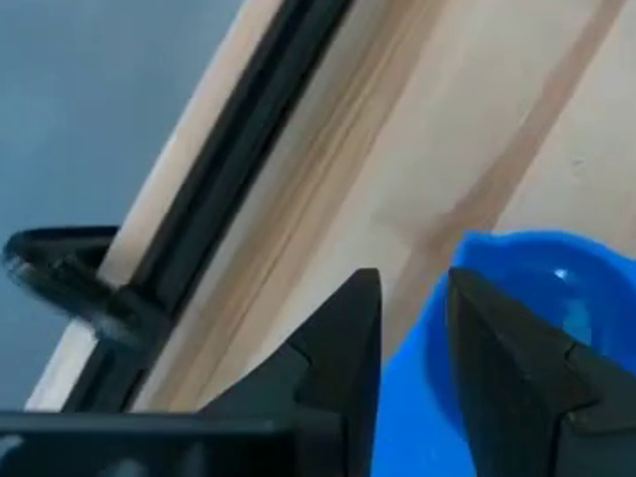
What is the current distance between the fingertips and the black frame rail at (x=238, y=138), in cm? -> 14.3 centimetres
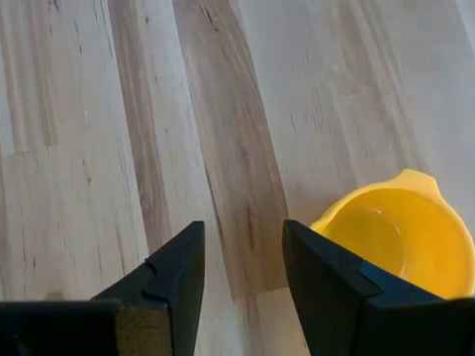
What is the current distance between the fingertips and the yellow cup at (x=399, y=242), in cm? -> 12.3 centimetres
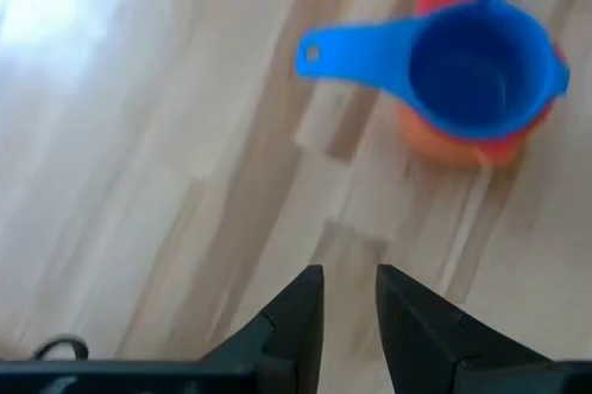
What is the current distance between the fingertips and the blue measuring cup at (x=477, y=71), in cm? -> 19.1 centimetres
